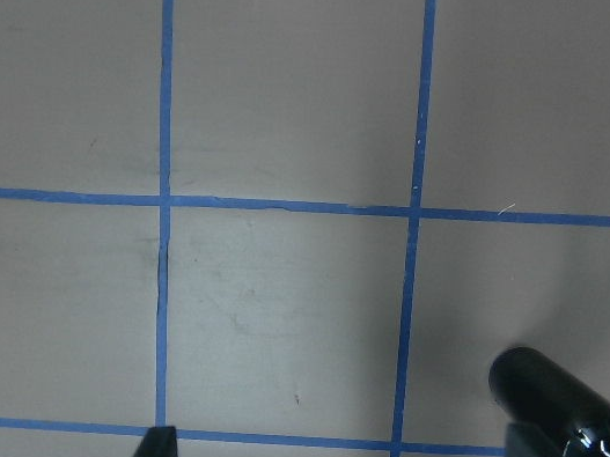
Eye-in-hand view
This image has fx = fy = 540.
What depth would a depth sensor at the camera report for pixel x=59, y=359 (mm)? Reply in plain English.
It's 532 millimetres away.
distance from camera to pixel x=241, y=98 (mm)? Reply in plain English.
Pixel x=241, y=98 sits about 504 millimetres away.
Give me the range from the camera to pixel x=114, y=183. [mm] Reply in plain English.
Around 513 millimetres.
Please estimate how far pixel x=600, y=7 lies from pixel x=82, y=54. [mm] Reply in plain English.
That's roughly 477 millimetres.
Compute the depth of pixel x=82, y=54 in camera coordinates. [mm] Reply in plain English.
Its depth is about 501 millimetres.
